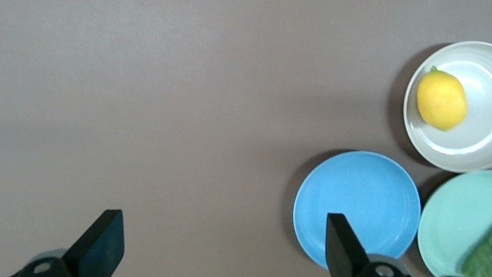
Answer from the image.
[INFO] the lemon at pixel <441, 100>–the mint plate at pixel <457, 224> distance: 9 in
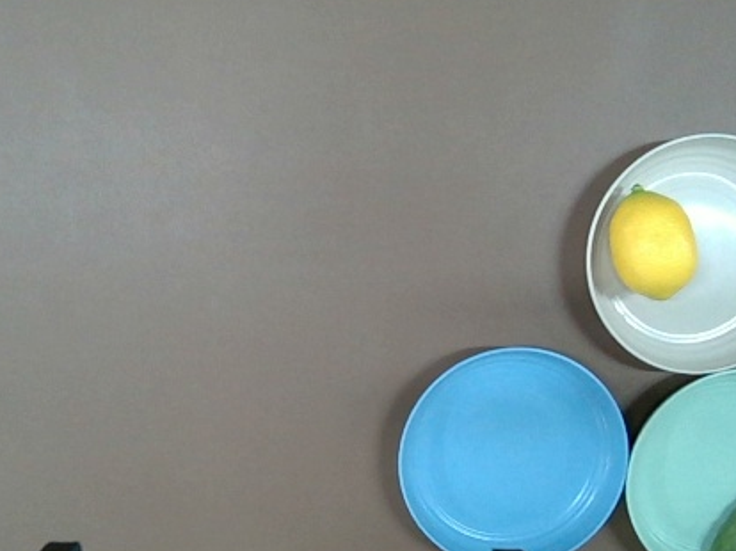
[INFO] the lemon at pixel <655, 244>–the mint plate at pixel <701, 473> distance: 9 in
